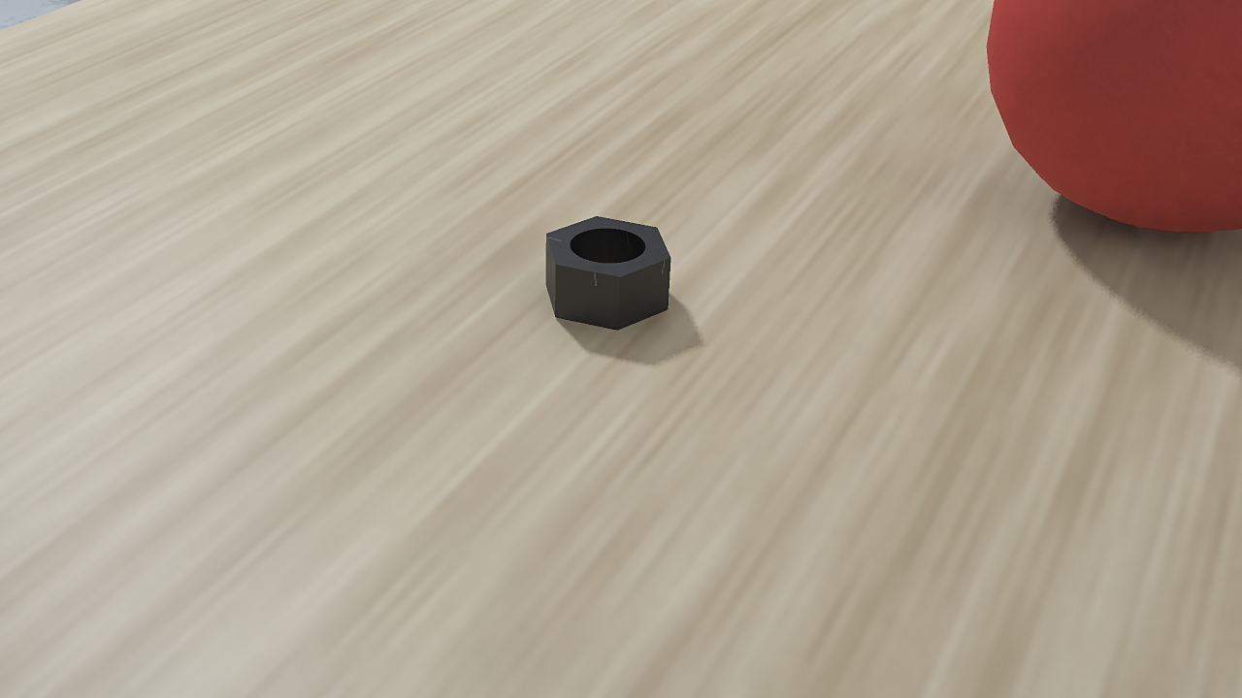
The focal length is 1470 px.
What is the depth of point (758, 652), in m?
0.177
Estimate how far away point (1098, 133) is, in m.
0.251
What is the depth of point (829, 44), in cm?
36.3
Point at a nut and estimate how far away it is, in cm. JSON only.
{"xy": [603, 283], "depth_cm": 23.7}
